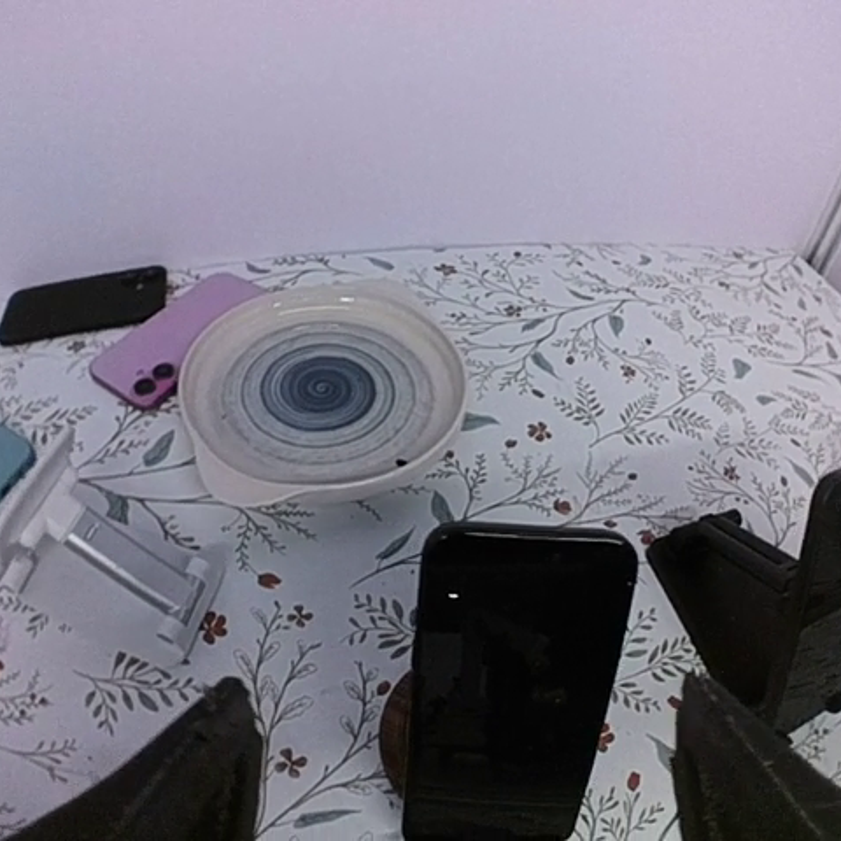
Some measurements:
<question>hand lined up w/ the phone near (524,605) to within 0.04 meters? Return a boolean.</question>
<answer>false</answer>
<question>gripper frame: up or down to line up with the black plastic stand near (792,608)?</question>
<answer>down</answer>
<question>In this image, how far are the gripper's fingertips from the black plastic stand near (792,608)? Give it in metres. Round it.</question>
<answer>0.20 meters</answer>
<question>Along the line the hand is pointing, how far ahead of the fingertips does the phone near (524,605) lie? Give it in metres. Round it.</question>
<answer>0.08 meters</answer>
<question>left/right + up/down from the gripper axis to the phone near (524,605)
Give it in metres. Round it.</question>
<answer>0.02 meters to the right, then 0.05 meters down</answer>
